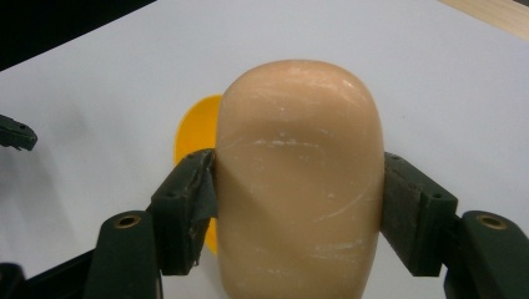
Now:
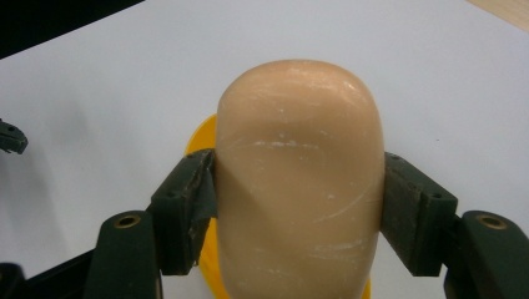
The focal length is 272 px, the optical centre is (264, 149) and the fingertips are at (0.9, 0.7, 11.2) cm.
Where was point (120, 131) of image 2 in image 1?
[118, 129]
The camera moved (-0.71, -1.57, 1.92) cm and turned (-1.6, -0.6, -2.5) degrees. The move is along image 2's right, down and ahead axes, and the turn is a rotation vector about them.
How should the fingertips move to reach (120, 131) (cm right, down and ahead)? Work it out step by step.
In image 1: (118, 129)
Lens distortion: small
Corrected for the turn = (118, 129) rotated by (1.6, 0.6, 2.5) degrees = (122, 115)
Disparity in y = 115 - 131 = -16 px
Pixels from centre = 115 - 149 = -34 px
Depth = (focal length × move down - pixels from centre × move ahead) / disparity = (272 × (-1.57) - (-34) × 1.92) / (-16) = (-427.04 - (-65.28)) / (-16) = -361.76 / (-16) = 22.6 cm
Right of the camera = (x - centre x) × depth / focal length = (120 - 264) × 22.6 / 272 = -12.0 cm
Down from the camera = (y - centre y) × depth / focal length = (131 - 149) × 22.6 / 272 = -1.5 cm
From the fingertips = (right, down, depth) - fingertips = (-12.0, -1.5, 22.6) - (0.9, 0.7, 11.2) = (-12.9, -2.2, 11.4) cm
Between the fingers? no
